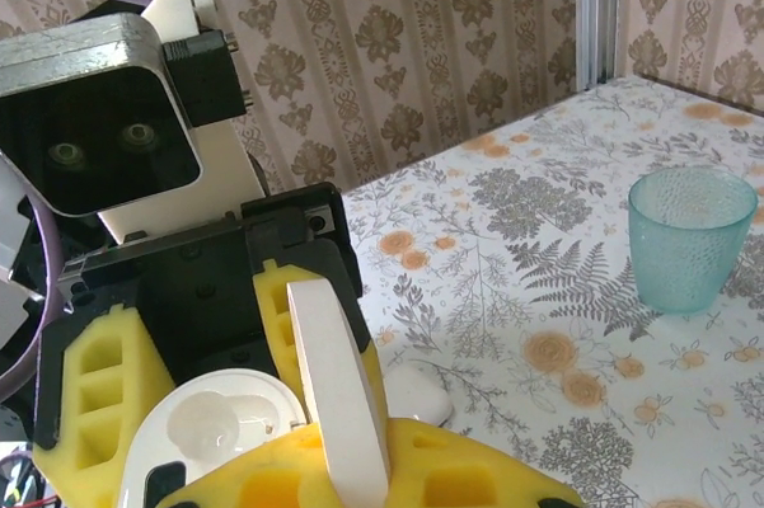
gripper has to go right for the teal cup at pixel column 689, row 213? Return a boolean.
True
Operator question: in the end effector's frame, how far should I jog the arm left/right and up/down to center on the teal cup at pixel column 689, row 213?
Right 24.9 centimetres, then down 5.7 centimetres
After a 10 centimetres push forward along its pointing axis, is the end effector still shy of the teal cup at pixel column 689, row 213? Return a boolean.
True
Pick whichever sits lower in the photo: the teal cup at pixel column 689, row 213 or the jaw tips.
The jaw tips
